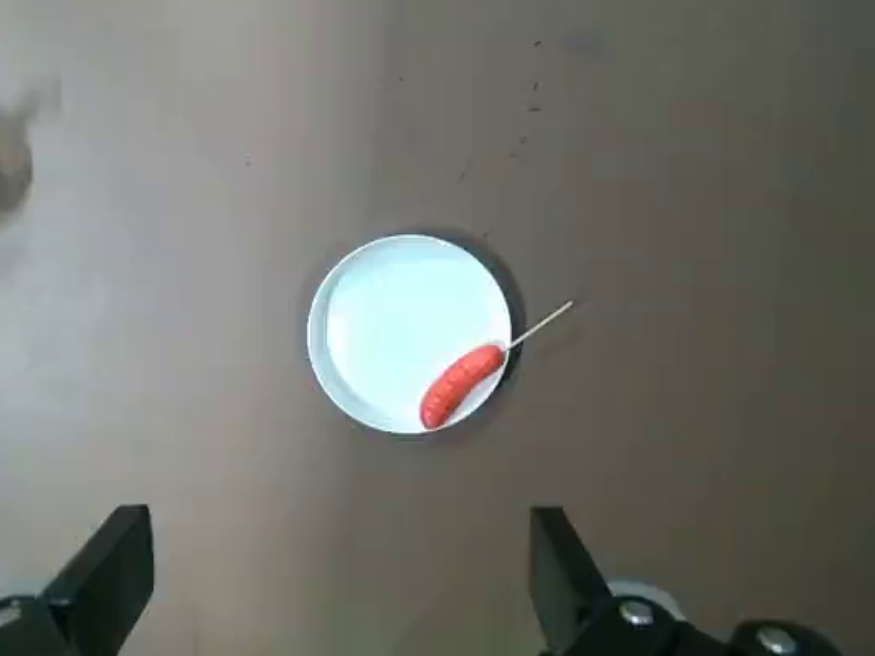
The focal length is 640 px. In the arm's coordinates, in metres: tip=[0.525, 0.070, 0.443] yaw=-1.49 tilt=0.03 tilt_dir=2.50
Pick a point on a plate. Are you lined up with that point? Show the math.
Plate: pixel (408, 301)
Going straight down, the gripper lands at: (381, 283)
Error right in the picture ≈ 0.024 m
Error up in the picture ≈ -0.017 m
Picture right, in the arm's axes = (cos(yaw), sin(yaw)) = (cos(-1.49), sin(-1.49)) = (0.081, -0.997)
Picture up, in the arm's axes = (-sin(yaw), cos(yaw)) = (0.997, 0.081)
Move = error right × picture right + error up × picture up = 0.024 × (0.081, -0.997) + (-0.017) × (0.997, 0.081) = (-0.015, -0.025) m
Goal = tip + move = (0.525, 0.070) + (-0.015, -0.025) = (0.510, 0.045) m
Distance to move = √((-0.015)² + (-0.025)²) = 0.029 m
Lined up (within 0.02 m)? 0.029 ≥ 0.02, so no
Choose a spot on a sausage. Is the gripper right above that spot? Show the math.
Sausage: pixel (479, 364)
Going straight down, the gripper lands at: (381, 283)
Error right in the picture ≈ 0.087 m
Error up in the picture ≈ -0.070 m
Picture right, in the arm's axes = (cos(yaw), sin(yaw)) = (cos(-1.49), sin(-1.49)) = (0.081, -0.997)
Picture up, in the arm's axes = (-sin(yaw), cos(yaw)) = (0.997, 0.081)
Move = error right × picture right + error up × picture up = 0.087 × (0.081, -0.997) + (-0.070) × (0.997, 0.081) = (-0.063, -0.092) m
Goal = tip + move = (0.525, 0.070) + (-0.063, -0.092) = (0.462, -0.022) m
Distance to move = √((-0.063)² + (-0.092)²) = 0.112 m
Lined up (within 0.02 m)? 0.112 ≥ 0.02, so no
